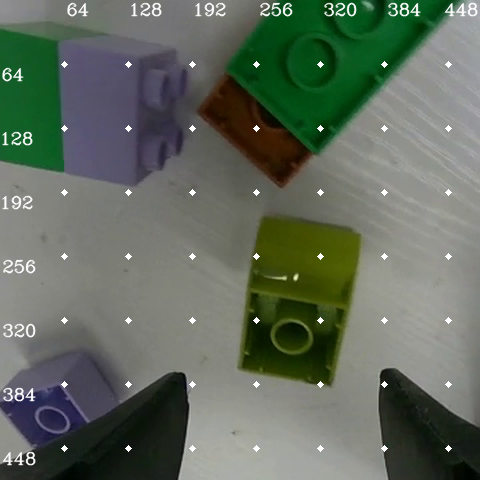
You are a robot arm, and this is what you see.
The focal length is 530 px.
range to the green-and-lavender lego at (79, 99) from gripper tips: 8.9 cm
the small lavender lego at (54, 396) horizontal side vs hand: left
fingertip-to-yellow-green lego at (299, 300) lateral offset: right: 0.5 cm
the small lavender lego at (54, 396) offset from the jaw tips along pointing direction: 1.9 cm
